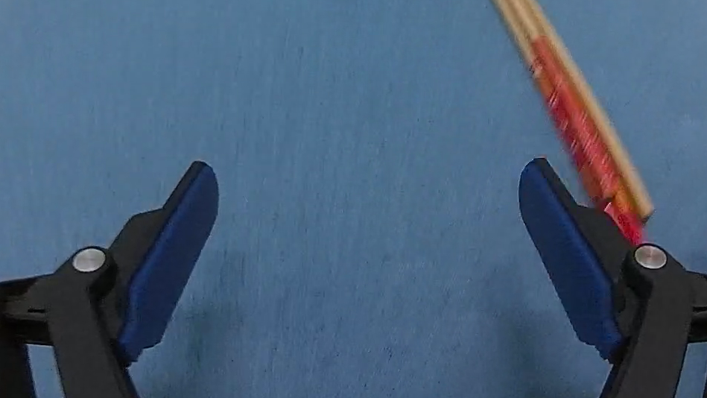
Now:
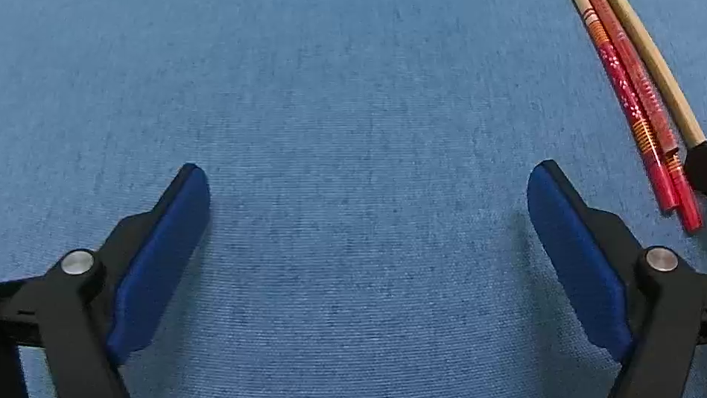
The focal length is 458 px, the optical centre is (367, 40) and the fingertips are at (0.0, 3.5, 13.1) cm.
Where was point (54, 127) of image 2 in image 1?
[50, 161]
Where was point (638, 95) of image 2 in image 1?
[579, 139]
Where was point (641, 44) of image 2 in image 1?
[582, 93]
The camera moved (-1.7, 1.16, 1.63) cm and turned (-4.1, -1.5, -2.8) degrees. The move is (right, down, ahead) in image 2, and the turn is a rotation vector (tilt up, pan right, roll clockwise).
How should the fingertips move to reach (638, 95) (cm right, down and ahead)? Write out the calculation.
In image 1: (579, 139)
Lens distortion: too large to triangulate
Estimated depth ≈ 14.9 cm
Right of the camera ≈ 10.1 cm
Down from the camera ≈ 2.0 cm
Offset = (right, down, depth) − fingertips = (10.1, 2.0, 14.9) − (0.0, 3.5, 13.1) = (10.1, -1.5, 1.8) cm
Would the fingertips close on that exact spot? no
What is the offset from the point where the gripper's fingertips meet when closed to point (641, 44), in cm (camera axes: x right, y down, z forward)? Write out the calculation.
In image 1: (582, 93)
Lens distortion: too large to triangulate
Estimated depth ≈ 16.5 cm
Right of the camera ≈ 11.4 cm
Down from the camera ≈ 0.1 cm
Offset = (right, down, depth) − fingertips = (11.4, 0.1, 16.5) − (0.0, 3.5, 13.1) = (11.4, -3.4, 3.4) cm
Would the fingertips close on that exact spot? no
